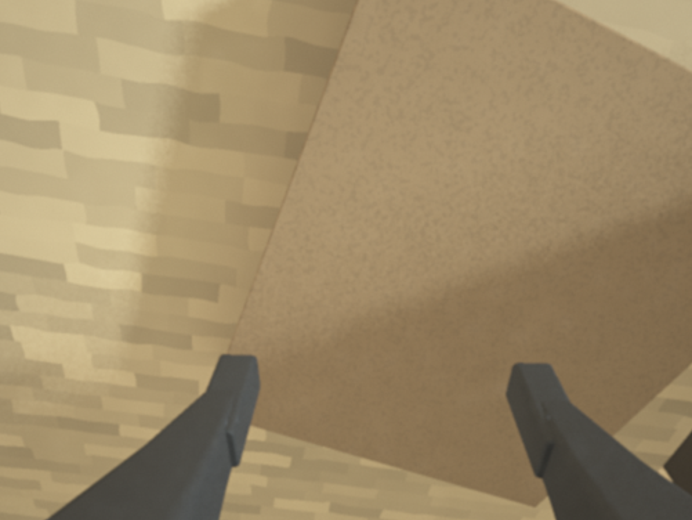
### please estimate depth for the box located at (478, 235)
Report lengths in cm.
~19cm.

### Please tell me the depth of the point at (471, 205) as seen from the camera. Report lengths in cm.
~19cm.

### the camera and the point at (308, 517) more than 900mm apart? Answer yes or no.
No.

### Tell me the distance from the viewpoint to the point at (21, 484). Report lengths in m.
~0.37m.

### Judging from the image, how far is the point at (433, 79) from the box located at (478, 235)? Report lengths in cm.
~7cm.

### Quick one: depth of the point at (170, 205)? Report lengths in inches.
~9in.

